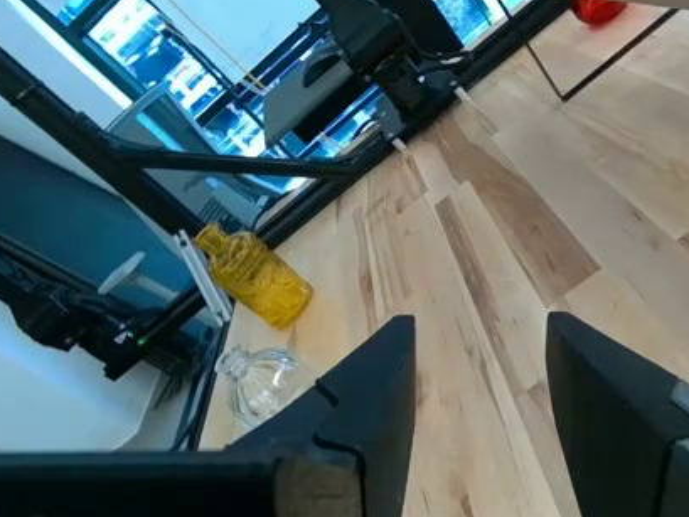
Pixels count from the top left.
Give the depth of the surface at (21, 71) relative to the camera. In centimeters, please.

~70.7cm

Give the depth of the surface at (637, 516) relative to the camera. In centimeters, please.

~6.4cm

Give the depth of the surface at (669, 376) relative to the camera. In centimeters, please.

~7.1cm

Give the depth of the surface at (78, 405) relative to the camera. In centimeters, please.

~313.9cm

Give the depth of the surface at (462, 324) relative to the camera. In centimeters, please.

~39.3cm

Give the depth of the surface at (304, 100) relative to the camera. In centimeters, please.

~117.2cm

